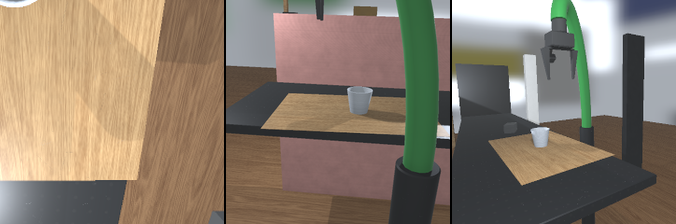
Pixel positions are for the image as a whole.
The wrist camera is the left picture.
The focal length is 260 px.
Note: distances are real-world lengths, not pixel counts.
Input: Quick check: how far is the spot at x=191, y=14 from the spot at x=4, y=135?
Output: About 98.3 cm.
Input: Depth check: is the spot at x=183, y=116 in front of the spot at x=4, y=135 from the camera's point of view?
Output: No.
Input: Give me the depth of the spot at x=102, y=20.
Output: The camera is 35.8 cm from the spot at x=102, y=20.
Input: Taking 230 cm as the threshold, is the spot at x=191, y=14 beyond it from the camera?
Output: No.
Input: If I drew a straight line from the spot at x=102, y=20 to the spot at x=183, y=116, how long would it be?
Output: Straight line: 97.7 cm.
